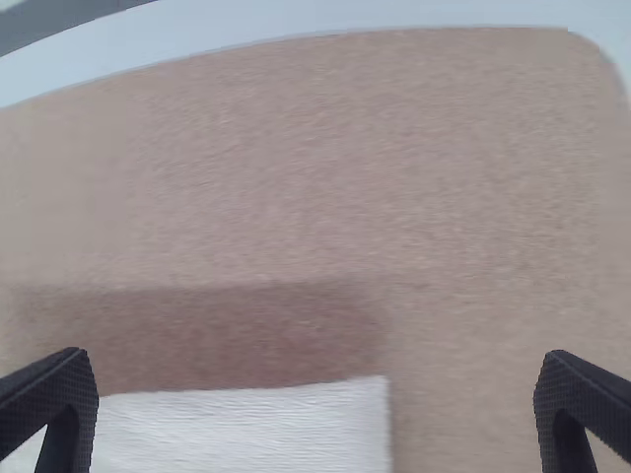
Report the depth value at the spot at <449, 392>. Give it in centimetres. Estimated at 23.7 cm.
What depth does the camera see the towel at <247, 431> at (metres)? It's roughly 0.242 m from the lens.
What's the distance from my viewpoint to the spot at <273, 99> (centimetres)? Somewhere near 27.2 cm.
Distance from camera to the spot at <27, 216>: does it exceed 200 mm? yes
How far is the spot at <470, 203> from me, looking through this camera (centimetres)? It's 25.0 cm away.
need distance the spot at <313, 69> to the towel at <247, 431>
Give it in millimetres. ~185 mm
